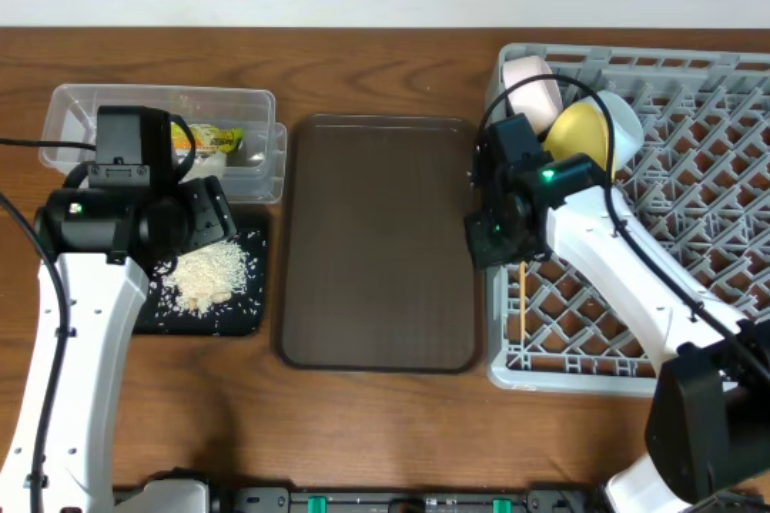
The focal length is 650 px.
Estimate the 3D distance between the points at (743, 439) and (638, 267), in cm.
14.1
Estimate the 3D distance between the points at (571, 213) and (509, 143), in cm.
13.1
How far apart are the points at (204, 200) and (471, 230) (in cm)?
30.8
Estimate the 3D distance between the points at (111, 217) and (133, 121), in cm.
9.7
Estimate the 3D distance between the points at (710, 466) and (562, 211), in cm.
22.6
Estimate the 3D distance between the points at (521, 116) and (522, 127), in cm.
1.3
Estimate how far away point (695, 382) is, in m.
0.428
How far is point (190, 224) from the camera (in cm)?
63.8
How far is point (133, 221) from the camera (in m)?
0.472
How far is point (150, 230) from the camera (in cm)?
49.2
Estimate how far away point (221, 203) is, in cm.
67.5
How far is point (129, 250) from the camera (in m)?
0.464
